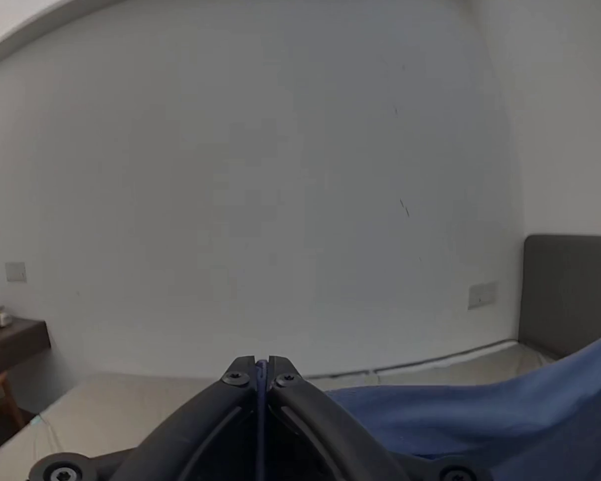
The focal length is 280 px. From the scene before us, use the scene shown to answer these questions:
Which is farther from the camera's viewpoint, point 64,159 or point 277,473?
point 64,159

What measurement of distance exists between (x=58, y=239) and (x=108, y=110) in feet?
2.011

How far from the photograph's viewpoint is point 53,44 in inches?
34.06

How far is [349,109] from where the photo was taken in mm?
1020

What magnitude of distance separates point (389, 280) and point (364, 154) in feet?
1.597

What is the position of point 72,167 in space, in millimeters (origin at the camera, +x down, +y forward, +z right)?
(-320, 922, -973)

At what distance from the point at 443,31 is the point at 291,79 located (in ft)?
2.809

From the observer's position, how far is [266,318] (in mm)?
1022

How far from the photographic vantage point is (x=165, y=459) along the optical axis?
4.8 centimetres

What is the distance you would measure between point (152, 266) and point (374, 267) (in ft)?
2.769

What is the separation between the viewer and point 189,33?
0.947 m

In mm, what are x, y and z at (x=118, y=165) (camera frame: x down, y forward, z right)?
(-306, 946, -720)

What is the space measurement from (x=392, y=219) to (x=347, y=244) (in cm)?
20.4

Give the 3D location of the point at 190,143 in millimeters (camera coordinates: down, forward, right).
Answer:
(-370, 972, -408)

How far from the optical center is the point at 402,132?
1041 mm

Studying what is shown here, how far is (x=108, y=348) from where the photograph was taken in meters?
0.969

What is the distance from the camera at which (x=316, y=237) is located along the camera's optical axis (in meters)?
1.026

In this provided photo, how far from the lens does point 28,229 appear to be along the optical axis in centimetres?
90.6

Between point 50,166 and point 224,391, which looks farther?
point 50,166

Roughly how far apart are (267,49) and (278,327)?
110.7cm
